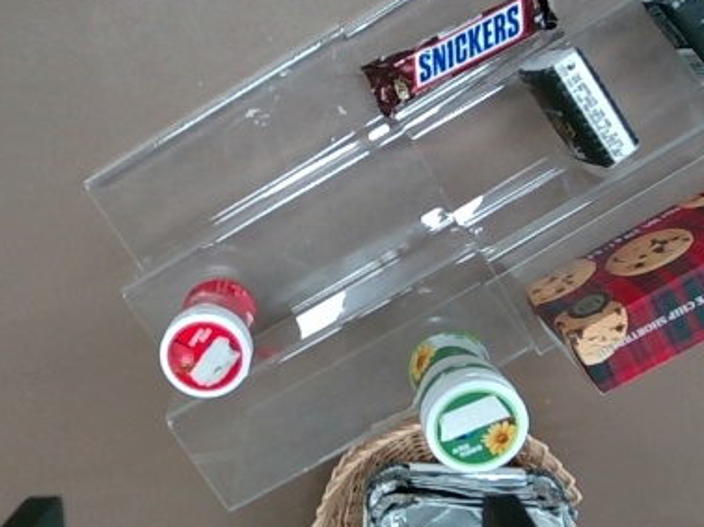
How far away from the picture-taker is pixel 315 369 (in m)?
0.547

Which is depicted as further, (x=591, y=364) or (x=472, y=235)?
(x=472, y=235)

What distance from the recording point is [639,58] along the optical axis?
1.858 ft

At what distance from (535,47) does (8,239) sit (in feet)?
1.381

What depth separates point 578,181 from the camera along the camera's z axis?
582 mm

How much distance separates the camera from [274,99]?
0.553 meters

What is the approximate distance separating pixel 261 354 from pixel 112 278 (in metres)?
0.135

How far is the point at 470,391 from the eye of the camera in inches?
13.92

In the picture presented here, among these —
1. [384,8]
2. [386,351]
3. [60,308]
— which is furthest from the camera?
[60,308]

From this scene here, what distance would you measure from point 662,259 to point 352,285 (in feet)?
0.785

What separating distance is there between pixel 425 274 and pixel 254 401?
6.19 inches

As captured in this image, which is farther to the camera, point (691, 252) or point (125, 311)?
point (125, 311)

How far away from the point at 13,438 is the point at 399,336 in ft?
1.201

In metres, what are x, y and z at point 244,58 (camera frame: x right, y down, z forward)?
(-0.080, -0.154, 0.549)

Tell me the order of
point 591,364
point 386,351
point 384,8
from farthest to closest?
point 384,8
point 386,351
point 591,364

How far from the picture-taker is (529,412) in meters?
0.630

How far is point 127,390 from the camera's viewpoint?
61.1 cm

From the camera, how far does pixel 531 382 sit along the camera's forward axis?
2.061ft

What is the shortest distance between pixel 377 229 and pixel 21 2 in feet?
1.024

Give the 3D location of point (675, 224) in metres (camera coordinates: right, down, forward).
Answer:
(0.200, -0.024, 0.466)

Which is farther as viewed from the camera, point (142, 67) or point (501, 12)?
point (142, 67)

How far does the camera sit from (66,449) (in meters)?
0.624

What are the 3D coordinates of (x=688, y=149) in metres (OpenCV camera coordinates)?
(0.260, -0.088, 0.583)
